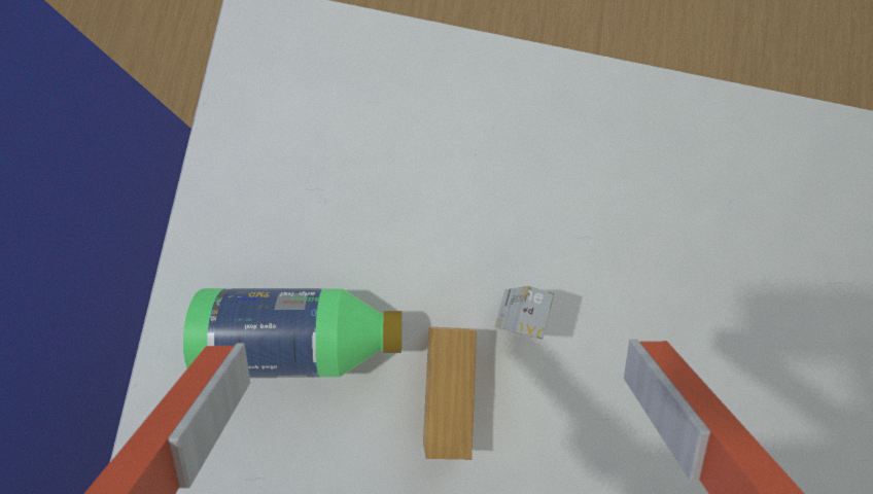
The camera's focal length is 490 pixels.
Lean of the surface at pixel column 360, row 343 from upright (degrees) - 52 degrees
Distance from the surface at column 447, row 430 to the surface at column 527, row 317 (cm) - 9.8 cm
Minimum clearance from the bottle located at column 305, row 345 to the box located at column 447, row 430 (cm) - 2.1 cm
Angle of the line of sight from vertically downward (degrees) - 8 degrees
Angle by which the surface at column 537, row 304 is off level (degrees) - 0 degrees
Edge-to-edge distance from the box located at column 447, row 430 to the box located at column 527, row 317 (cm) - 2.1 cm
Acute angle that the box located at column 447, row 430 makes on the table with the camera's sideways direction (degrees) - 87 degrees
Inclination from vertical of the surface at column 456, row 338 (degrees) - 90 degrees
